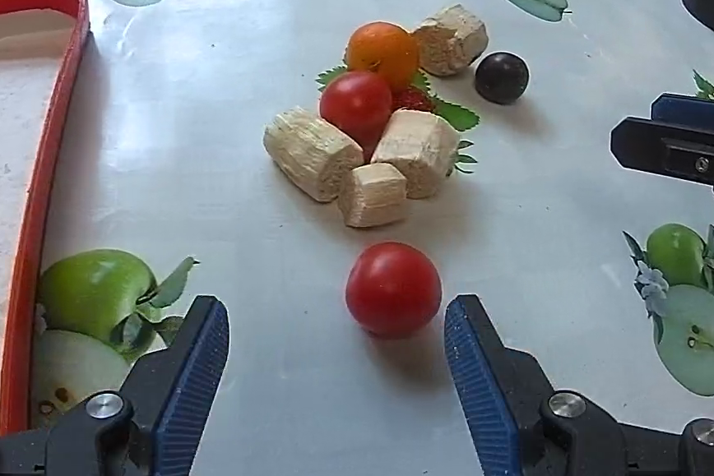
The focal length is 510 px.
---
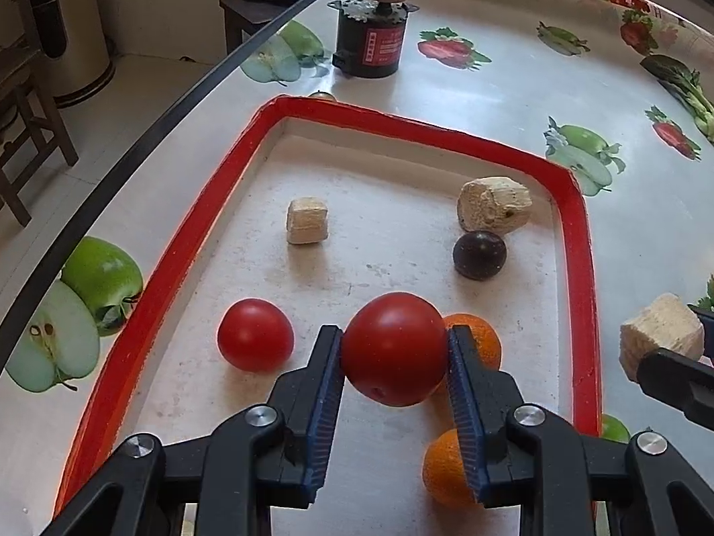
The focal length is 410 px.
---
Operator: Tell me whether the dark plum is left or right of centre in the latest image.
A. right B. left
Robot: A.
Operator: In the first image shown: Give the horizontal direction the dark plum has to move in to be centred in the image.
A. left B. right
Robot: A.
